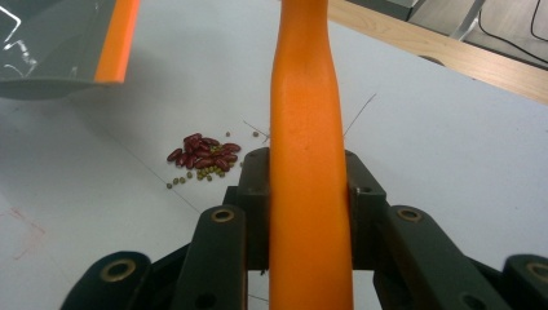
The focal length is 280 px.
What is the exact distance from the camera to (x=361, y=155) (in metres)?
0.250

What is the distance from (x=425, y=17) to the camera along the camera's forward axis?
5.298 ft

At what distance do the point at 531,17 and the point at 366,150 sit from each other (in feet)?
7.670

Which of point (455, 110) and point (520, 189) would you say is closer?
point (520, 189)

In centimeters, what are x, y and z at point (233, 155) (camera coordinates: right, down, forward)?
(-3.4, 0.0, 24.5)

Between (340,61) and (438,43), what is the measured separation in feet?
0.562

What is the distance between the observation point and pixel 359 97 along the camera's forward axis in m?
0.293

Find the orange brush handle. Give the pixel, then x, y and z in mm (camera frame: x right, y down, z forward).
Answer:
(304, 128), at (10, -9, 92)

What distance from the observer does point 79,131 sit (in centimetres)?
26.8

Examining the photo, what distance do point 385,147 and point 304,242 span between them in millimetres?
203

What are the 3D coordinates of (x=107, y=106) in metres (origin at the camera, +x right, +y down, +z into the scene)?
(-0.169, -0.050, 0.286)

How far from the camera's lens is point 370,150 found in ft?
0.830

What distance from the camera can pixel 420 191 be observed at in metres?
0.228

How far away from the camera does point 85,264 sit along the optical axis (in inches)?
7.76

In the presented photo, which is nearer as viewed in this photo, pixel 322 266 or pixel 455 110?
pixel 322 266

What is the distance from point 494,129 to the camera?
10.43 inches

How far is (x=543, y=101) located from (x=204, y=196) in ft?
1.261

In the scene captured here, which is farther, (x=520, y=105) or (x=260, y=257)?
(x=520, y=105)
